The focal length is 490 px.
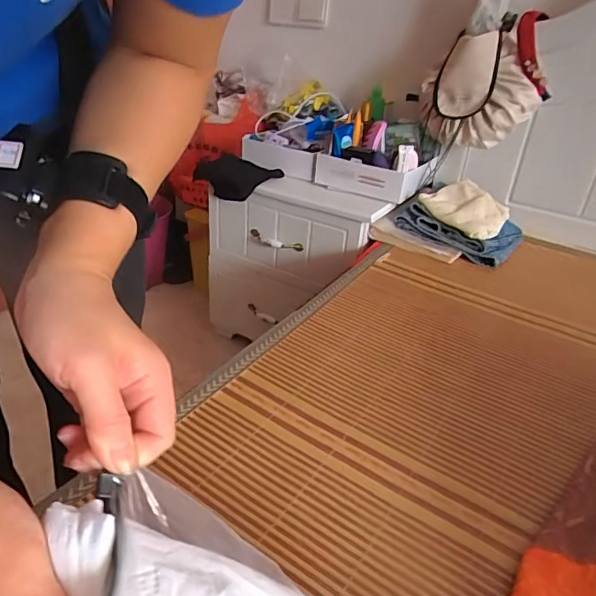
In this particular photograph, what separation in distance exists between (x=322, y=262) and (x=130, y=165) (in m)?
0.790

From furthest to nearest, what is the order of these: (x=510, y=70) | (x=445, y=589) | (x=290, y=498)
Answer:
(x=510, y=70)
(x=290, y=498)
(x=445, y=589)

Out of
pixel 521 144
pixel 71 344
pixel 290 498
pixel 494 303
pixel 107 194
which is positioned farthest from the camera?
pixel 521 144

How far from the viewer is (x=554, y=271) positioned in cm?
112.8

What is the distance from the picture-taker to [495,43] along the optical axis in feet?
3.198

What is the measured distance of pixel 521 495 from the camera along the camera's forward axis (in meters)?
0.556

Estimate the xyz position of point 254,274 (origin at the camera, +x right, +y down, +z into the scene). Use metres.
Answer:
(-0.110, -0.059, 1.225)

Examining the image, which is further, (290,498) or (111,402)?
(290,498)

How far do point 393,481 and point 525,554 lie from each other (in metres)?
0.128

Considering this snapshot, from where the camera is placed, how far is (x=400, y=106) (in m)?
1.263

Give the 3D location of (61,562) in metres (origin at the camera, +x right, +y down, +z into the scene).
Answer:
(-0.095, 0.107, 0.197)

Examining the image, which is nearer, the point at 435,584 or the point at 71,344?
the point at 71,344

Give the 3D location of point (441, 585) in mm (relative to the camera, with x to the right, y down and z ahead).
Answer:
(120, 240, 408)

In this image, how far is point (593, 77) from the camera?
3.478 feet

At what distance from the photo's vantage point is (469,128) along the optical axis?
1.018m

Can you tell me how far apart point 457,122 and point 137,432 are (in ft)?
3.238

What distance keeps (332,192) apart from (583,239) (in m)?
0.579

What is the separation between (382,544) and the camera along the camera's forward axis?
17.08 inches

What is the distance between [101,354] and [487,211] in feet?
3.071

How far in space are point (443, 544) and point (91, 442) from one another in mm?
344

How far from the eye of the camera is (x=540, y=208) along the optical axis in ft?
3.821

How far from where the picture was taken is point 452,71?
40.00 inches

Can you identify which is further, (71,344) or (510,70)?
(510,70)
